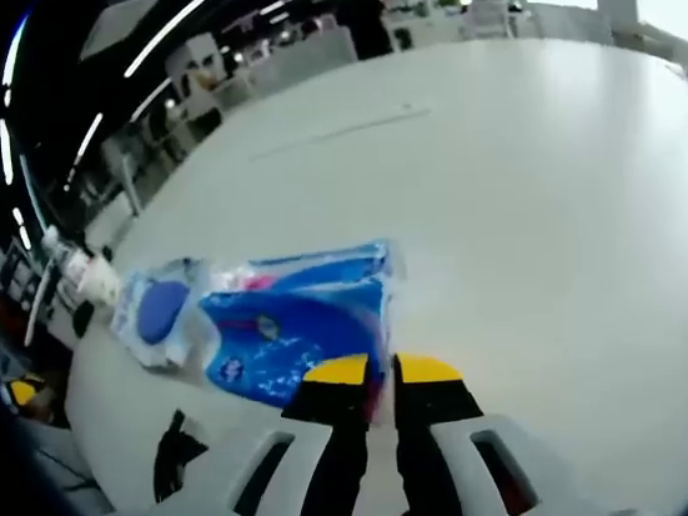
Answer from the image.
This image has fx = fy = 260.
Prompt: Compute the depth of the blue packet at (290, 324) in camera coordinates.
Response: Approximately 0.161 meters

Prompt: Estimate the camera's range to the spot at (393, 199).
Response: Approximately 0.220 meters

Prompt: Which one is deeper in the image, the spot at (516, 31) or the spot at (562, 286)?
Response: The spot at (516, 31)

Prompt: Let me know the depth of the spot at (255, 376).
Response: Approximately 0.154 meters

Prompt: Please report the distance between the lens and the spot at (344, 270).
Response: Approximately 0.170 meters

